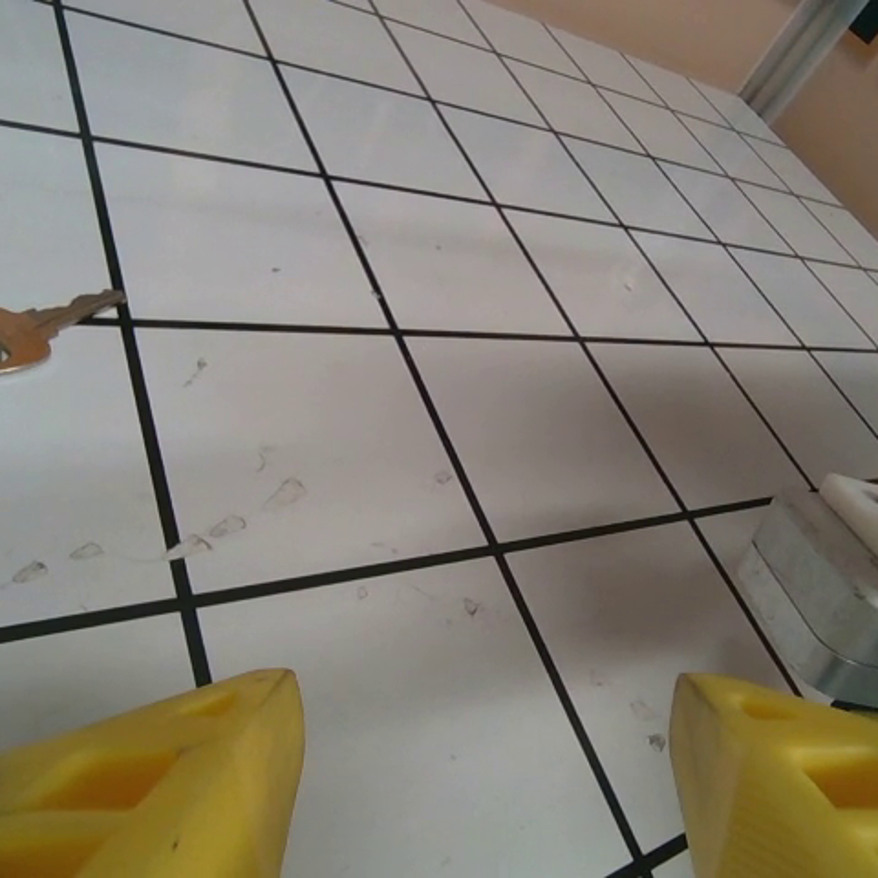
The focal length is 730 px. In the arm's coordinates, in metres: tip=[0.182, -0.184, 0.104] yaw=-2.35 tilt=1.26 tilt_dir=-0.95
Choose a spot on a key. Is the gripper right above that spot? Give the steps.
Key: at (22, 333)
Spot straight below the gripper: (280, 873)
Offset right in the picture ~ -0.103 m
Offset up in the picture ~ 0.129 m
Picture right, in the arm's axes = (cos(yaw), sin(yaw)) = (cos(-2.35), sin(-2.35)) = (-0.703, -0.711)
Picture up, in the arm's axes = (-sin(yaw), cos(yaw)) = (0.711, -0.703)
Move = offset right * picture right + offset up * picture up = -0.103 * (-0.703, -0.711) + 0.129 * (0.711, -0.703) = (0.164, -0.017) m
Target = tip + move = (0.182, -0.184) + (0.164, -0.017) = (0.346, -0.201) m
Length of the move = sqrt(0.164**2 + (-0.017)**2) = 0.165 m
Lined up (within 0.02 m)? 0.165 >= 0.02, so no
